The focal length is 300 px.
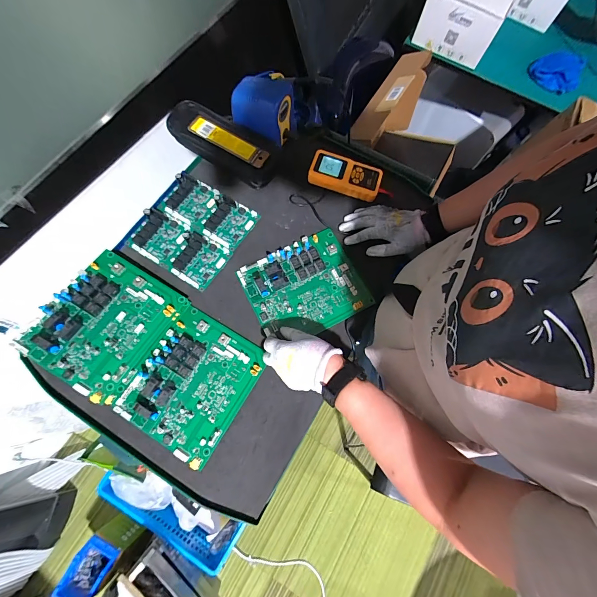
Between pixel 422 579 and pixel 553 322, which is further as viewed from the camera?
pixel 422 579

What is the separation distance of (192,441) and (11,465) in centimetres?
100.3

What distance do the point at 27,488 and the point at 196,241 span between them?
3.798 ft

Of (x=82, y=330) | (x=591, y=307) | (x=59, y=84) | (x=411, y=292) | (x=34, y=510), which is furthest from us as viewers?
(x=59, y=84)

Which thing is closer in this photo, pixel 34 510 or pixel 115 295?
pixel 115 295

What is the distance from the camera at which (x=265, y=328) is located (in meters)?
0.514

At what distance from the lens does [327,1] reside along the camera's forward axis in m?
0.881

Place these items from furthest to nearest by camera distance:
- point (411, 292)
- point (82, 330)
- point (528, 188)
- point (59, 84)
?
point (59, 84)
point (82, 330)
point (411, 292)
point (528, 188)

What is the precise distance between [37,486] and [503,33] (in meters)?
2.097

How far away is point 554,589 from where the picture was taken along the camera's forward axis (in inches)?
7.12

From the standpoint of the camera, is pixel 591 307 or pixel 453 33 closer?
pixel 591 307

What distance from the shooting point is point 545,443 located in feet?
0.596

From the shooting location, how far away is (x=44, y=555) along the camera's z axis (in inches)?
41.01

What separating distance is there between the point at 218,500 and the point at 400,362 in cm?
33.2

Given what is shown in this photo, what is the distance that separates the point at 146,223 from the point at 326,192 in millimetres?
351

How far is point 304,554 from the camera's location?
1.142 m

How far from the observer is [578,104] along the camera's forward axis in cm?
69.3

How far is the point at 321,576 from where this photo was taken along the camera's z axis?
111.4 cm

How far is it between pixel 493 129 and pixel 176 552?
1766mm

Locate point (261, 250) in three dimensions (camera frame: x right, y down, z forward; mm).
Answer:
(-70, -91, 564)

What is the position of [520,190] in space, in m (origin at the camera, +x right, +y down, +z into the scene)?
(0.183, -0.089, 0.245)

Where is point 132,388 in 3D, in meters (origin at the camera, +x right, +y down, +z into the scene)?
(-0.268, 0.145, 0.481)

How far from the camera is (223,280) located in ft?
1.782
